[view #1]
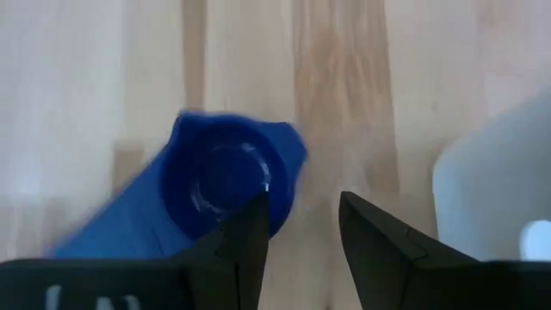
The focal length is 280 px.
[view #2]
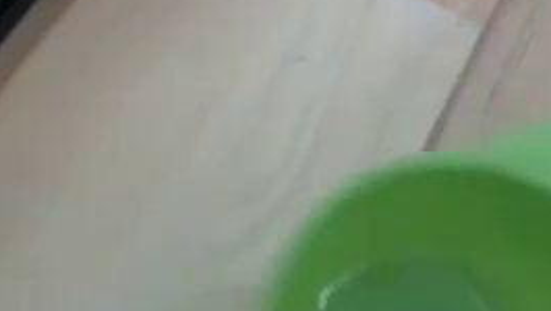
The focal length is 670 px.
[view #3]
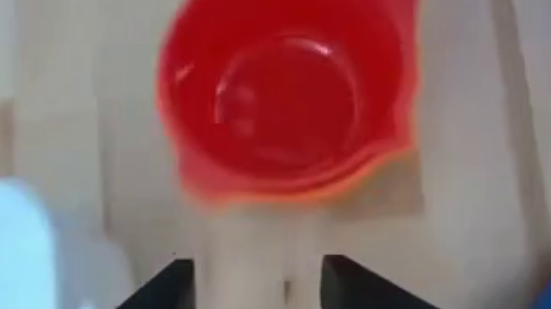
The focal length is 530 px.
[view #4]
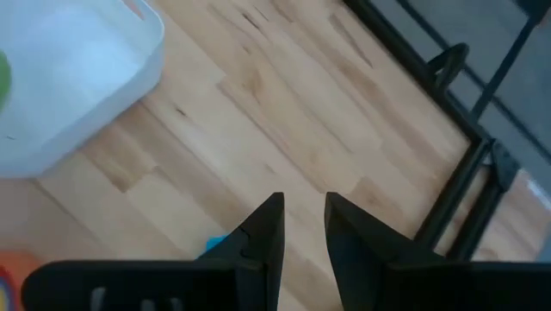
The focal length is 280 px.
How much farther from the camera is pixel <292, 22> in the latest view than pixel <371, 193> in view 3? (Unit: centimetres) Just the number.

16.4

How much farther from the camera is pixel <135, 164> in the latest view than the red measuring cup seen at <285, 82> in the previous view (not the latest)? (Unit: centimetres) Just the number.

6.7

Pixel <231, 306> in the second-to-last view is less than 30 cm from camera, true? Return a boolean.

True

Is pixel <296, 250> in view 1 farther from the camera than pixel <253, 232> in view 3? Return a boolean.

False

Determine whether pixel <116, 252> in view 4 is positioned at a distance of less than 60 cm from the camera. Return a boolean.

True

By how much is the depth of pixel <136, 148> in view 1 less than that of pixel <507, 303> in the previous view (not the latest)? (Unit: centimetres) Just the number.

8.7

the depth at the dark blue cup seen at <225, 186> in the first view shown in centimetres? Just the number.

11.3

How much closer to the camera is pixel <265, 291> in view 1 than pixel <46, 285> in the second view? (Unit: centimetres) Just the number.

5.2

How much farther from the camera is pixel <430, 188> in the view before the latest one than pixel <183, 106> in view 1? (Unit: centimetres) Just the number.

10.2

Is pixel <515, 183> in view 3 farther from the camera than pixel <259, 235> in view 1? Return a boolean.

True

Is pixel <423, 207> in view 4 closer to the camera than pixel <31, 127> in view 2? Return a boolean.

False

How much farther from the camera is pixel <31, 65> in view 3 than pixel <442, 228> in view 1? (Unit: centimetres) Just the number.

14.8

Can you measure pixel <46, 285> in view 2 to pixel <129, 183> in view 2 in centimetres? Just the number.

3.6

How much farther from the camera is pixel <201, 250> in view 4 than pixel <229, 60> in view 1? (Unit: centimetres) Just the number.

16.2

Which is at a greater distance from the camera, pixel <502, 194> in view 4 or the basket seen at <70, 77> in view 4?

pixel <502, 194> in view 4

